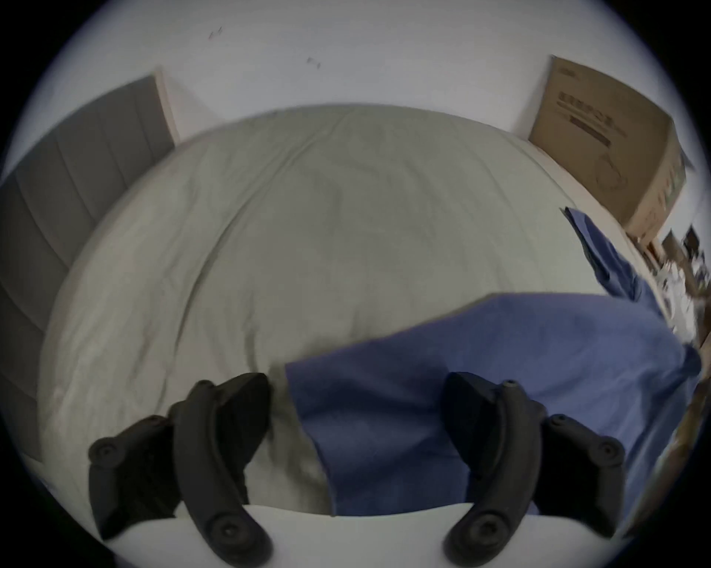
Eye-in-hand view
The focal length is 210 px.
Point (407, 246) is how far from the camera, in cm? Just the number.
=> 14.1
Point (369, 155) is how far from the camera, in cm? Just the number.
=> 23.0
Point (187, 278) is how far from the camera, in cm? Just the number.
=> 12.6
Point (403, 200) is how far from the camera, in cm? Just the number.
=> 17.4
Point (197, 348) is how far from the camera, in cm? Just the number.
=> 9.8
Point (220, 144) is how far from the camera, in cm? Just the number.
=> 31.1
